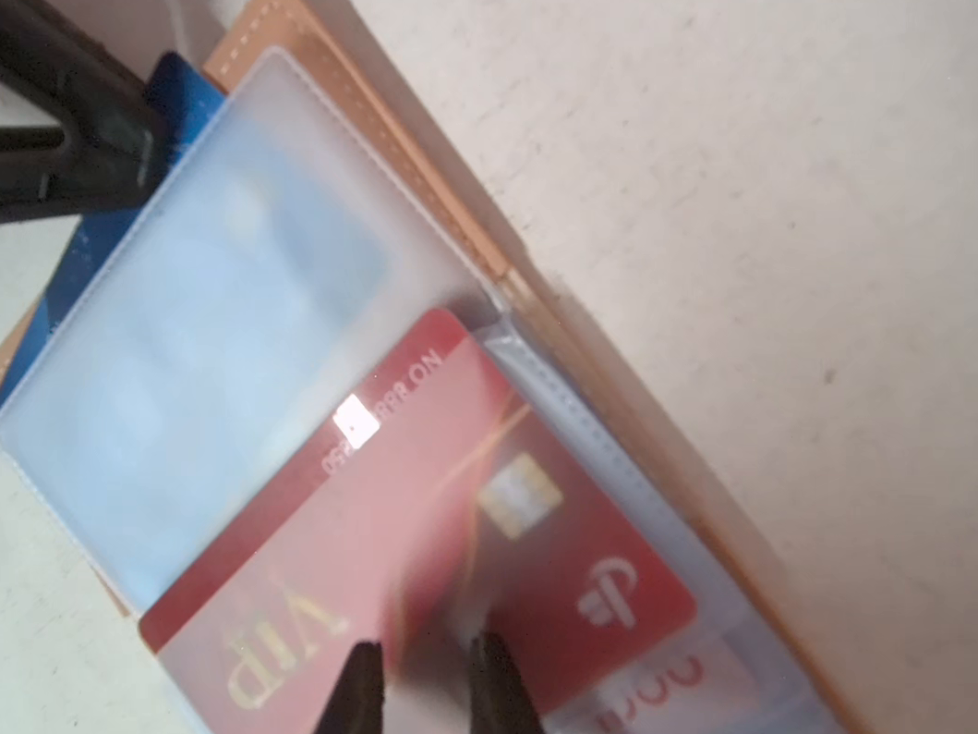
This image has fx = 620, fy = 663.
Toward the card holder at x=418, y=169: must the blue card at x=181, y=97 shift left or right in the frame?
right
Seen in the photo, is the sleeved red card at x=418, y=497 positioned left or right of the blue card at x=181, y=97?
right
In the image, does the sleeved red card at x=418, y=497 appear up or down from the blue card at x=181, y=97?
down
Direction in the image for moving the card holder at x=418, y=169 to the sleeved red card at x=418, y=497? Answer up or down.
down
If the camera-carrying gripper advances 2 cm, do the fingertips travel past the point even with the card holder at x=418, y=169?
no
